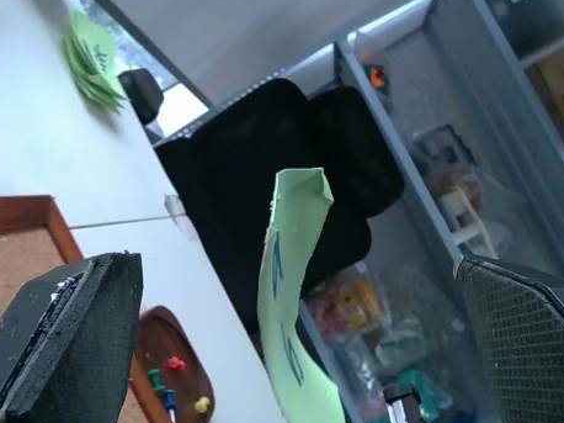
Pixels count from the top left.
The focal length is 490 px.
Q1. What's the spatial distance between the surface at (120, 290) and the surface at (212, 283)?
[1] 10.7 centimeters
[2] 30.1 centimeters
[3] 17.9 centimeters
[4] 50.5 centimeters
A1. 4

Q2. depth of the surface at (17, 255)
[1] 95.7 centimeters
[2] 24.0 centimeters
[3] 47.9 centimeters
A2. 2

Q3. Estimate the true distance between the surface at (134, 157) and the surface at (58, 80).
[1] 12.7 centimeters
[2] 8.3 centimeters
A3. 1

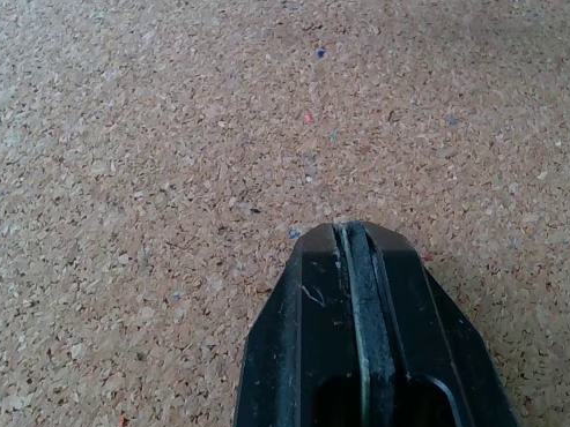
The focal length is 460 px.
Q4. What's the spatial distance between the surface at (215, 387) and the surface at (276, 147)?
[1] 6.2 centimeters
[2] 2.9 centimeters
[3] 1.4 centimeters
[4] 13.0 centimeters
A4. 1

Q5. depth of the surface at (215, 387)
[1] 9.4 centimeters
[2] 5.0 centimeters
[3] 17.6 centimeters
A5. 1

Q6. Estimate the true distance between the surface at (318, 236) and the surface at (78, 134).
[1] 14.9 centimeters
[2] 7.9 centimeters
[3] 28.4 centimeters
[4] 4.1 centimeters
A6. 2

